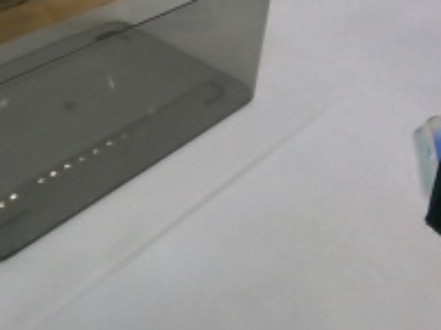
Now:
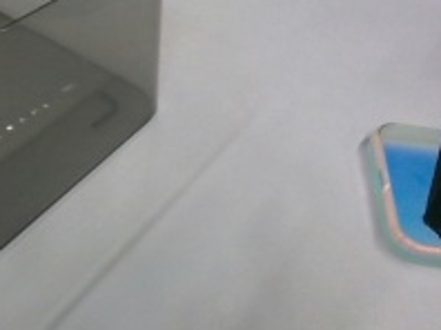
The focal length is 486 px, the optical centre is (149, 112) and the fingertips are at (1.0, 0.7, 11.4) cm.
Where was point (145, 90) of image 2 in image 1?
[246, 82]
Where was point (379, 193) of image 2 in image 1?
[427, 162]
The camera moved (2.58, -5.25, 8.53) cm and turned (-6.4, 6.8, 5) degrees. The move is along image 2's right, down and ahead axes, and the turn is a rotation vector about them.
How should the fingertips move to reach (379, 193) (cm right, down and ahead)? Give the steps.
Same point in image 1: (427, 162)
Lens distortion: small
Corrected for the turn = (427, 162) rotated by (6.4, -6.8, -5) degrees = (355, 86)
Shift in y = 86 - 193 = -107 px
Pixels from centre = 86 - 112 = -26 px
Depth = (focal length · move down - pixels from centre · move ahead) / shift = (486 · (-5.25) - (-26) · 8.53) / (-107) = (-2551.5 - (-221.78)) / (-107) = -2329.72 / (-107) = 21.8 cm
Right of the camera = (x - centre x) · depth / focal length = (379 - 149) · 21.8 / 486 = 10.3 cm
Down from the camera = (y - centre y) · depth / focal length = (193 - 112) · 21.8 / 486 = 3.6 cm
Offset = (right, down, depth) - fingertips = (10.3, 3.6, 21.8) - (1.0, 0.7, 11.4) = (9.3, 2.9, 10.4) cm
Would closing now pinch that exact spot? no
